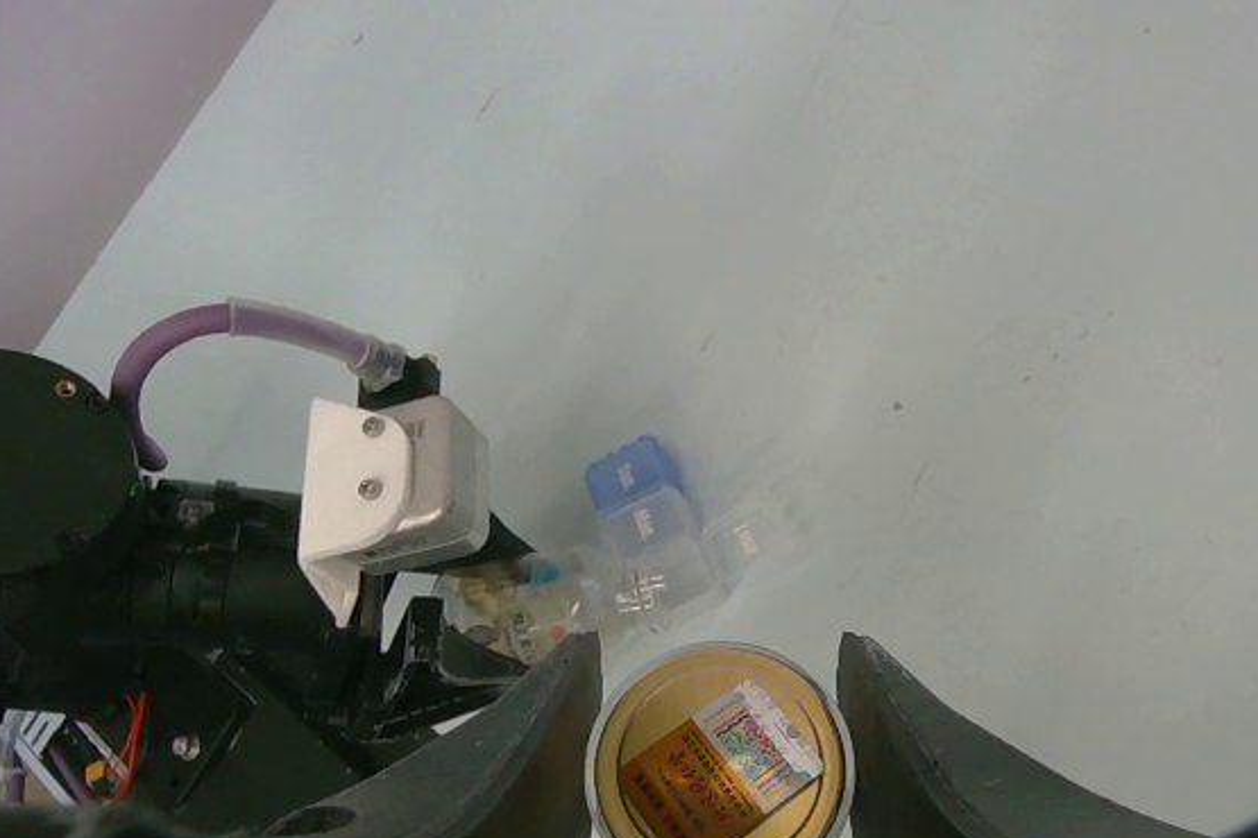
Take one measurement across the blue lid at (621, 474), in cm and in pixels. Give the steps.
Actual size ≈ 4.2 cm
Edges: (588, 484), (674, 460)
Apparent size = √((674 − 588)² + (484 − 460)²) = 89 px
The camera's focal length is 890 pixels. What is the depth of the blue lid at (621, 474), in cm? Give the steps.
Distance from the camera = focal length × actual size ÷ apparent size = 890 × 4.2 ÷ 89 = 42.0 cm
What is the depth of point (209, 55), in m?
0.656
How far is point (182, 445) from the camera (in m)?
0.550
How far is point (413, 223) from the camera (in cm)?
52.9
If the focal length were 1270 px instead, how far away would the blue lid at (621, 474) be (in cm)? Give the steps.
Distance from the camera = focal length × actual size ÷ apparent size = 1270 × 4.2 ÷ 89 = 59.9 cm
